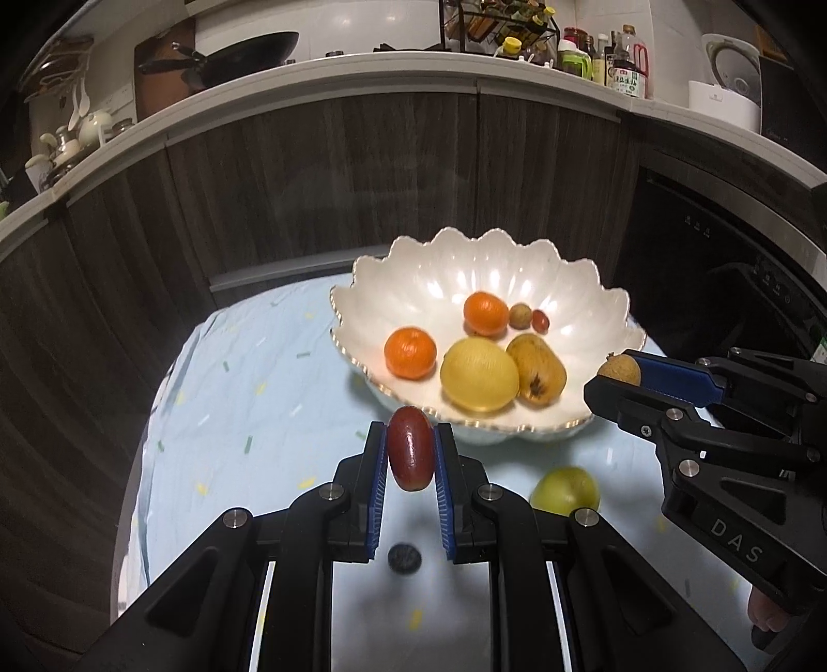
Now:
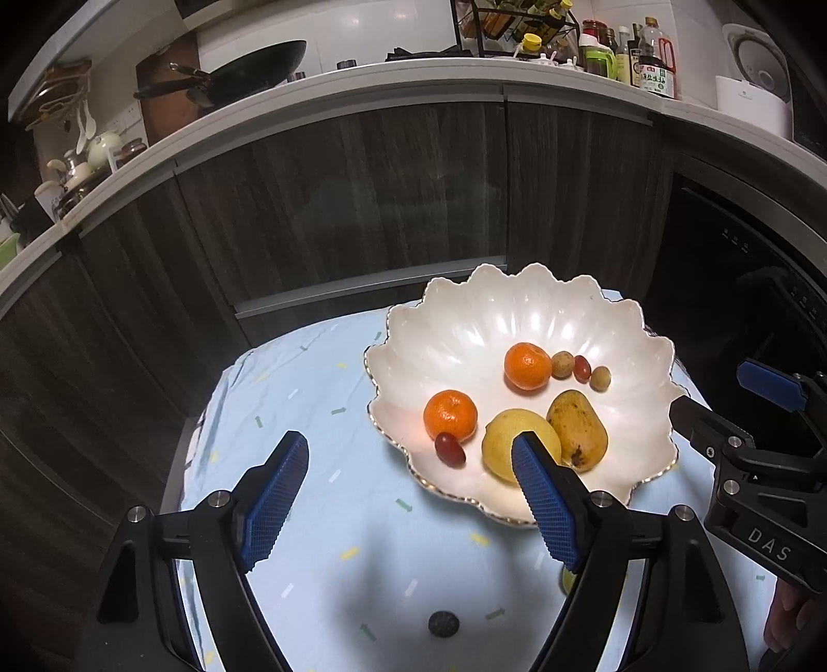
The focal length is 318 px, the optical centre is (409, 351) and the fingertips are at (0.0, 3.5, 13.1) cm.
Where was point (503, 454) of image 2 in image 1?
[460, 374]
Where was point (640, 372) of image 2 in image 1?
[597, 322]
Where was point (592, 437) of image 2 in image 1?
[550, 367]
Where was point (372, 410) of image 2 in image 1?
[336, 334]
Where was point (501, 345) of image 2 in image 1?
[461, 296]
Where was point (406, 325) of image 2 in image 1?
[371, 273]
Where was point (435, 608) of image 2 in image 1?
[395, 538]
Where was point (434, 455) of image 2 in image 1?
[395, 382]
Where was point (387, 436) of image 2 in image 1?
[348, 353]
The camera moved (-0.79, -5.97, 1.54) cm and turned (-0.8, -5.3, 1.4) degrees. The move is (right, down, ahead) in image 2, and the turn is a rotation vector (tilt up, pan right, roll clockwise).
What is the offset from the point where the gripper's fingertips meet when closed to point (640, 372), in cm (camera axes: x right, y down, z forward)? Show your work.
Same point in image 1: (597, 322)
Lens distortion: too large to triangulate
Depth ≈ 25.2 cm
Right of the camera ≈ 22.7 cm
Down from the camera ≈ 2.1 cm
From the fingertips = (right, down, depth) − fingertips = (22.7, 2.1, 25.2) − (0.0, 3.5, 13.1) = (22.7, -1.4, 12.1) cm
Would closing now pinch that exact spot? no
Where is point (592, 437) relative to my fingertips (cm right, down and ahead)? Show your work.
Same point in image 1: (550, 367)
Lens distortion: too large to triangulate
Depth ≈ 20.9 cm
Right of the camera ≈ 14.1 cm
Down from the camera ≈ 6.5 cm
From the fingertips = (right, down, depth) − fingertips = (14.1, 6.5, 20.9) − (0.0, 3.5, 13.1) = (14.1, 3.0, 7.8) cm
Would closing now pinch that exact spot? no
